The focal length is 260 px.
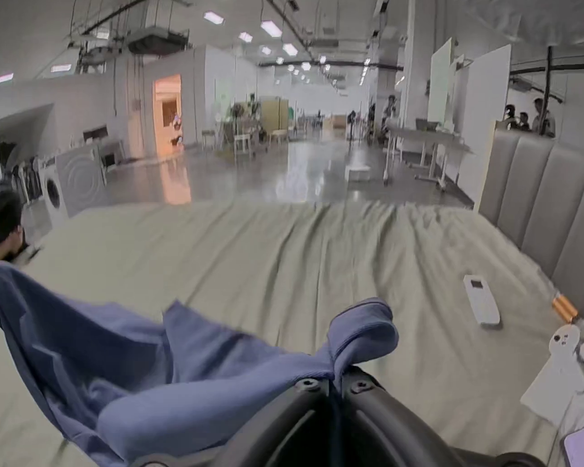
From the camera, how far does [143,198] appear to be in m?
3.265

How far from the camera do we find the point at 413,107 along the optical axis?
15.337 feet

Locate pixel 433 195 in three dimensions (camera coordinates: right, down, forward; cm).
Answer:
(163.2, -47.9, 266.1)

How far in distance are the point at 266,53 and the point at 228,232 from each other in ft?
25.358

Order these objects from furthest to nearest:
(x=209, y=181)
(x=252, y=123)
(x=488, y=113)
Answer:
1. (x=252, y=123)
2. (x=209, y=181)
3. (x=488, y=113)

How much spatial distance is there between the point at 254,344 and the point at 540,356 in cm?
48.6

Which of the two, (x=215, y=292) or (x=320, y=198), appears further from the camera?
(x=320, y=198)

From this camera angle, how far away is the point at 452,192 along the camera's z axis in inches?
109.76

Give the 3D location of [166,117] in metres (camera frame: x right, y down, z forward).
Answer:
(-3.821, -3.455, 6.695)

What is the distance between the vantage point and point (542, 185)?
0.454 metres

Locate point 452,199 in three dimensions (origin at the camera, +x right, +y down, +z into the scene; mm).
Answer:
(1819, -434, 2540)

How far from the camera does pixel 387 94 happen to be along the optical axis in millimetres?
5899

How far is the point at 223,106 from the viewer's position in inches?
267.73

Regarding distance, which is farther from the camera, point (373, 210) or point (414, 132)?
point (414, 132)

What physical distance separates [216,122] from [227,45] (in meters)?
2.611

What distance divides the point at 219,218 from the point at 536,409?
0.927 metres

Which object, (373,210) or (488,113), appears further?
(488,113)

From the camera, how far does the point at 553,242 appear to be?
411 millimetres

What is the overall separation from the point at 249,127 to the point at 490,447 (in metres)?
6.333

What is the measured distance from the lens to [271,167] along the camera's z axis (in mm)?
4076

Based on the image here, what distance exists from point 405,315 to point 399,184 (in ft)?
9.930

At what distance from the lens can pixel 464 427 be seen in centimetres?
20.2

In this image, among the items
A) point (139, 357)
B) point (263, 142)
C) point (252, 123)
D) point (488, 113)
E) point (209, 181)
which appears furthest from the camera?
point (263, 142)
